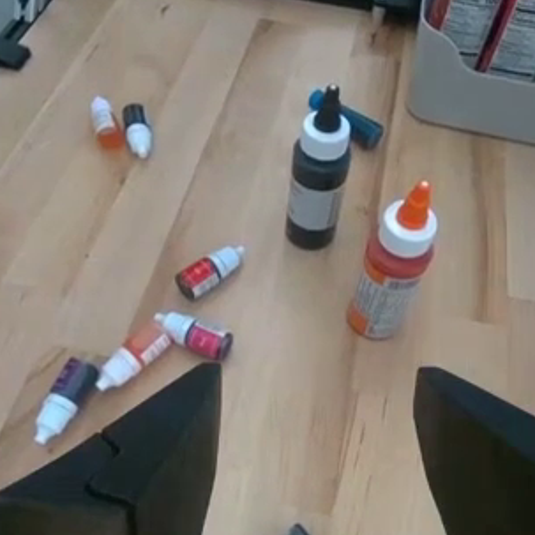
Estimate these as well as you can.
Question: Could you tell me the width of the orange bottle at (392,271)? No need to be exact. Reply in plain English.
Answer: Looks like 34 mm.

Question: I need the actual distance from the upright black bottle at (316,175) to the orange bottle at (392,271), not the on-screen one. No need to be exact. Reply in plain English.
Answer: 77 mm or so.

